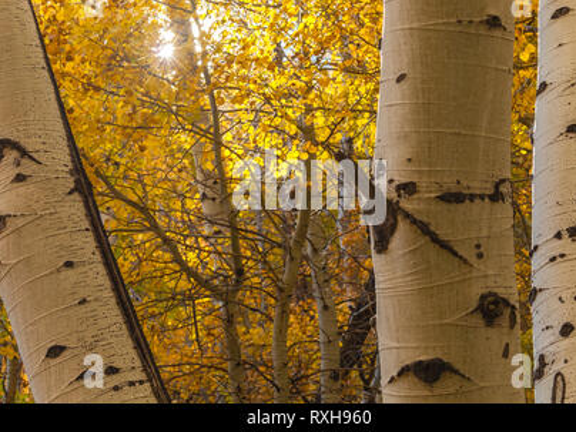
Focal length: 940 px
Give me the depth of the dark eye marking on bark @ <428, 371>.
Roughly 1.84 m from the viewpoint.

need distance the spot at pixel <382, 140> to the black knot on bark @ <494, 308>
About 0.42 m.

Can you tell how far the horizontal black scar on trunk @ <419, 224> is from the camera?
1.88 m or so.

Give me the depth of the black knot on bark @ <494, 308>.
It's 1.87 m away.

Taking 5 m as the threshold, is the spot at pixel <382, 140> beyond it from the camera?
No

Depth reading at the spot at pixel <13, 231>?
About 1.82 m from the camera.

